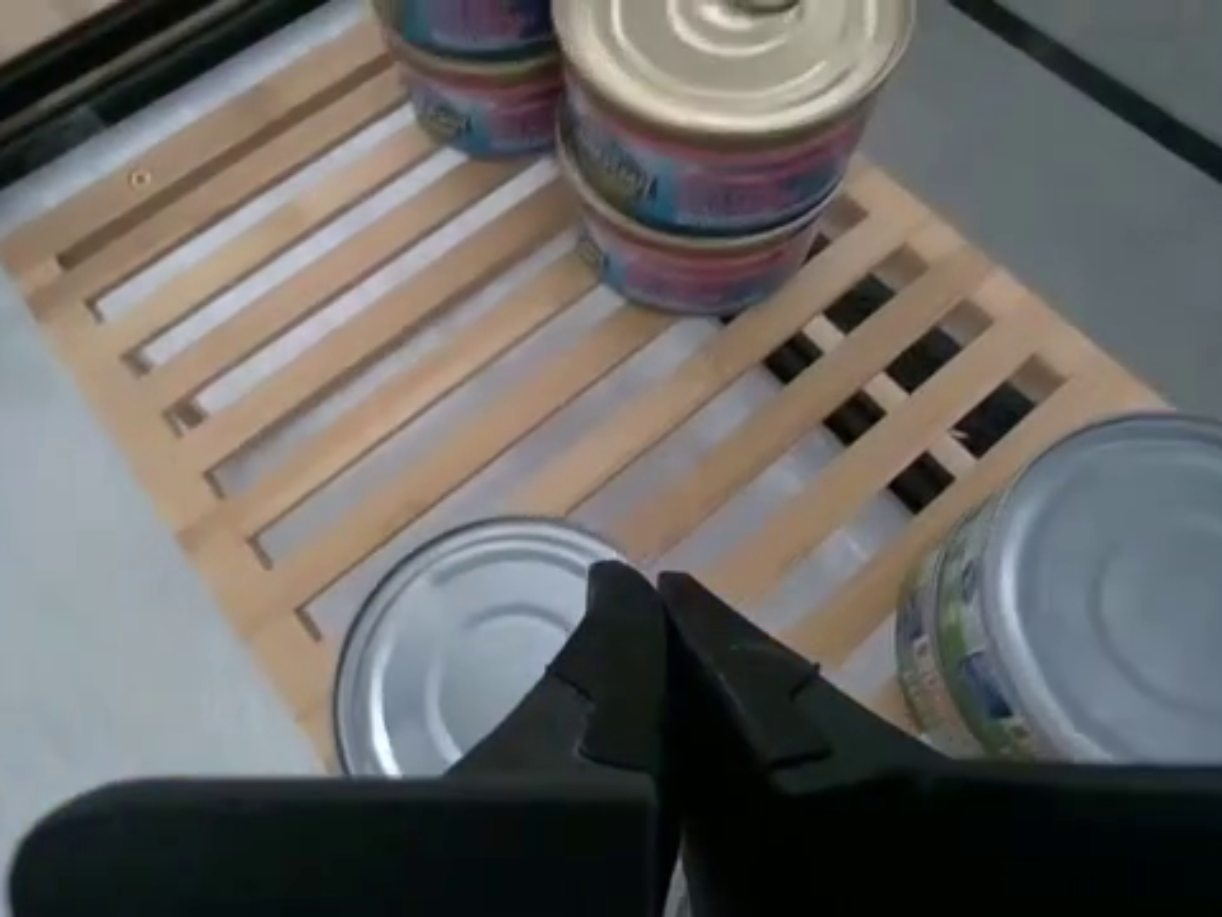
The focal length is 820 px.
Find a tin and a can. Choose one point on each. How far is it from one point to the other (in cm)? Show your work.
Tin: at (693, 276), depth ≈ 23.8 cm
Can: at (721, 87), depth ≈ 18.6 cm
Difference across the image ≈ 3.2 cm
Depth difference = 23.8 − 18.6 = 5.2 cm
Total distance = √(difference across the image² + depth difference²) = √(3.2² + 5.2²) = 6.1 cm
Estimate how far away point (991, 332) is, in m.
0.25
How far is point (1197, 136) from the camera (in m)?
1.53
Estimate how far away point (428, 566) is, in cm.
20.8
